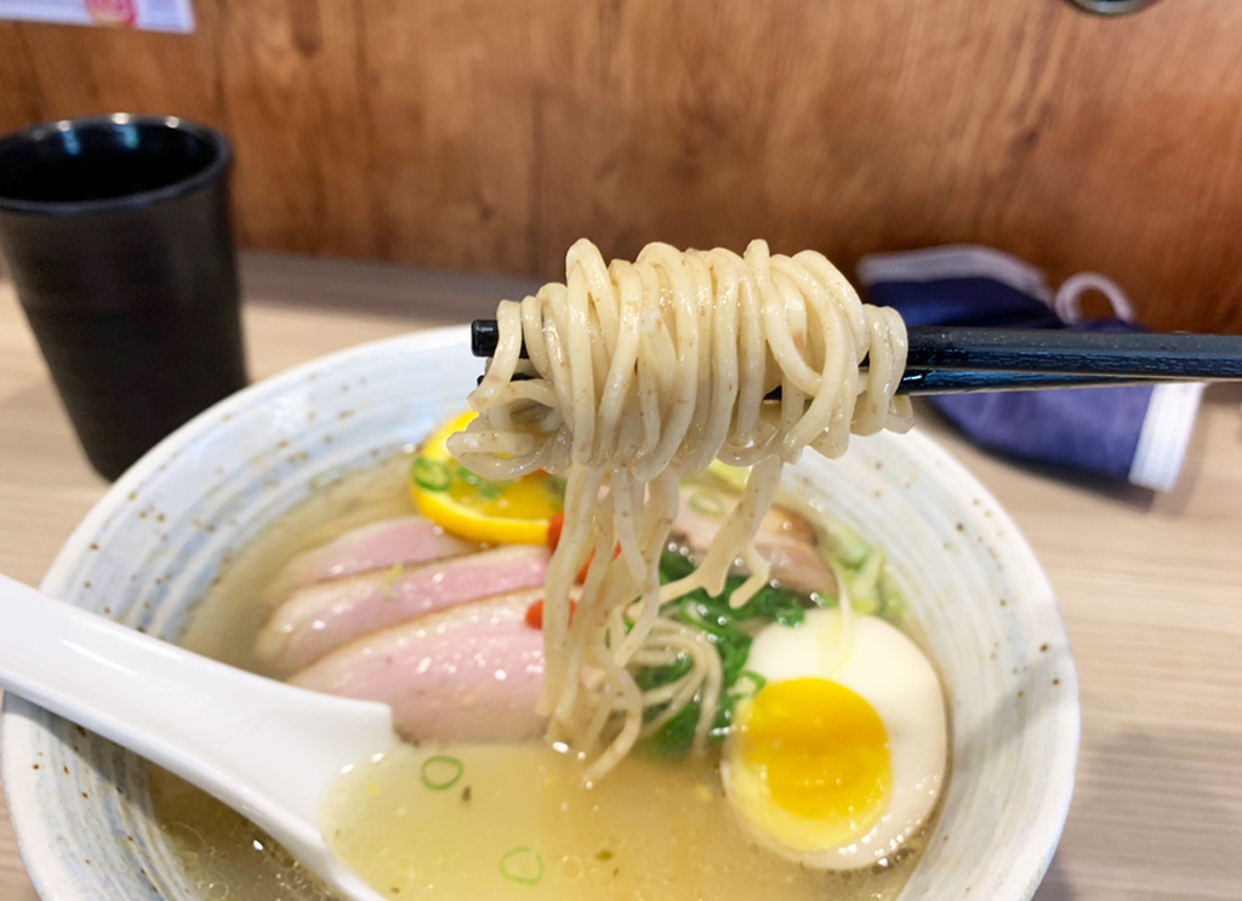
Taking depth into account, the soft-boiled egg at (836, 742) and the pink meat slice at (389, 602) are 9.5 cm apart.
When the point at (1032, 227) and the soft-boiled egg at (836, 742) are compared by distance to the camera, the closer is the soft-boiled egg at (836, 742).
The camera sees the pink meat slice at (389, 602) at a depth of 25.6 cm.
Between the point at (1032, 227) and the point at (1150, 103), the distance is 4.3 cm.
